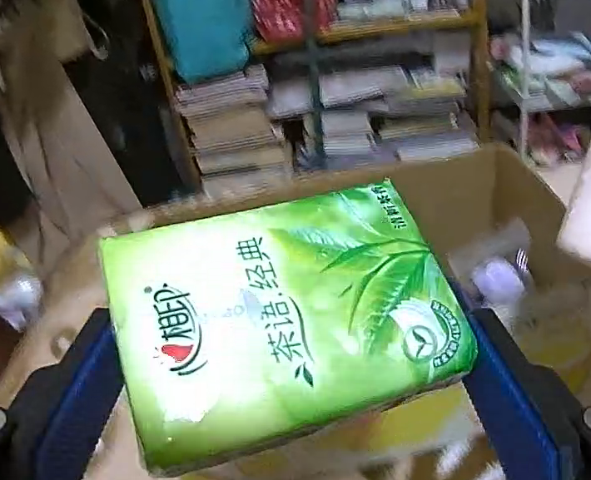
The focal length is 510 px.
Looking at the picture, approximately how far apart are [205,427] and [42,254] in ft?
3.561

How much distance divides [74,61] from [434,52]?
791mm

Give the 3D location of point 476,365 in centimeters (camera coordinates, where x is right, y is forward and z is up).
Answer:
(3.9, 10.6, -2.8)

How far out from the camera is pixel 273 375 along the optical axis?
97 mm

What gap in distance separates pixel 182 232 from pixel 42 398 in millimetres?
48

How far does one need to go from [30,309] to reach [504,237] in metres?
1.058

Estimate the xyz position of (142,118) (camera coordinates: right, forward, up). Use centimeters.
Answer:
(-35.0, 111.2, 27.2)

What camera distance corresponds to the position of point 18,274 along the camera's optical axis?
3.313 ft

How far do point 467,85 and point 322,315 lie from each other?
111.9cm

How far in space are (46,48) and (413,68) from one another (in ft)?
2.605

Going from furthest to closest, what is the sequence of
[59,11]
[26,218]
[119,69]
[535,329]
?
[119,69]
[26,218]
[59,11]
[535,329]

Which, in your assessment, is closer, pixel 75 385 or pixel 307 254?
pixel 75 385

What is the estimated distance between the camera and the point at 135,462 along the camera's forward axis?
30.9 cm

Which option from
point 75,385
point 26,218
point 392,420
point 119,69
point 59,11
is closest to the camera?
point 75,385

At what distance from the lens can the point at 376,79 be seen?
1070 millimetres

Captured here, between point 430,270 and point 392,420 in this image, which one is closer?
point 430,270

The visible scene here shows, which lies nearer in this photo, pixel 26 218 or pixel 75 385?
pixel 75 385

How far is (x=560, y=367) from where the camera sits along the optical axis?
24.7 cm

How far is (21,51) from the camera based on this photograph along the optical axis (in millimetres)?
830

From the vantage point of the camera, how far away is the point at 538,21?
100.6cm

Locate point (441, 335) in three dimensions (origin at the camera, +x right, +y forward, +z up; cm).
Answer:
(3.1, 10.5, -2.1)

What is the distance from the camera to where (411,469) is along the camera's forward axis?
273 millimetres

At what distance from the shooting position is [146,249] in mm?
108
